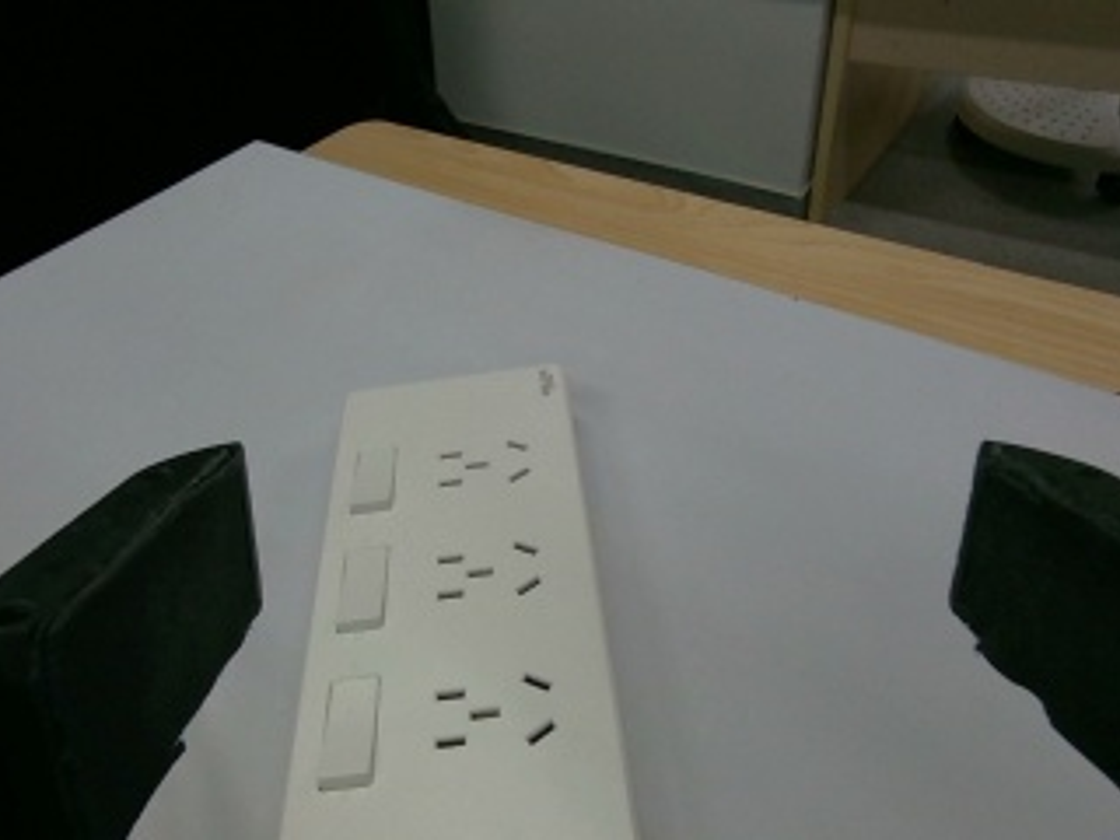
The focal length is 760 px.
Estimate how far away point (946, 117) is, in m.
1.711
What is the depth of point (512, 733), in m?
0.190
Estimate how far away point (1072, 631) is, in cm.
7.6
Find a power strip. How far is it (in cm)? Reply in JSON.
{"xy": [460, 729], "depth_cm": 19.3}
